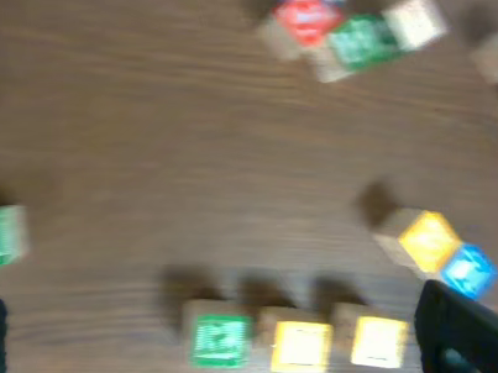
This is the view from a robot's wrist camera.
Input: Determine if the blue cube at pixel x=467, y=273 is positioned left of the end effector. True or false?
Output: False
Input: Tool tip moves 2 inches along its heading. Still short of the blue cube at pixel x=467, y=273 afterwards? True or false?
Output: True
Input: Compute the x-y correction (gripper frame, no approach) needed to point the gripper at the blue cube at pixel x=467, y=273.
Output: Right: 7.2 inches and down: 4.3 inches
